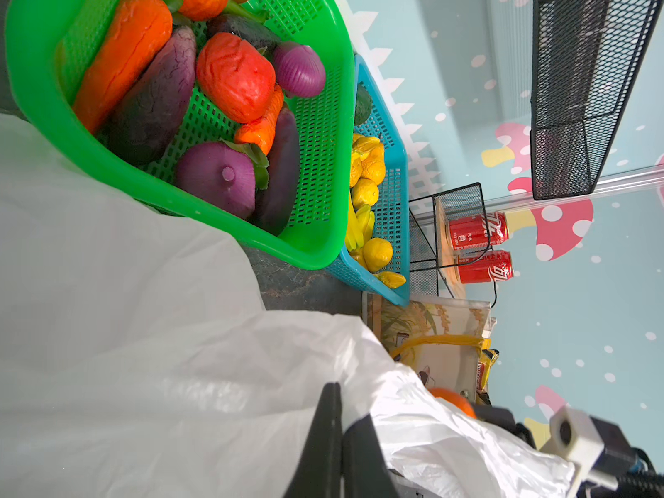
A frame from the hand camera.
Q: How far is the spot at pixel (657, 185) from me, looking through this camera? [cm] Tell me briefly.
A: The range from the camera to the spot at pixel (657, 185) is 66.0cm.
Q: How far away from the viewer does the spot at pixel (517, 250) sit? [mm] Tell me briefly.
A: The depth of the spot at pixel (517, 250) is 785mm.
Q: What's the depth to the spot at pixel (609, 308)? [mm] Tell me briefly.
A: The range from the camera to the spot at pixel (609, 308) is 644mm.
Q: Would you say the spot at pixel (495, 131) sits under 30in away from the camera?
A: yes
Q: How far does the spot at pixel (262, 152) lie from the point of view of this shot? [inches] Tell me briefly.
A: In this image, the depth of the spot at pixel (262, 152) is roughly 12.1in.
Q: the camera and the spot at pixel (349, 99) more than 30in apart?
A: no
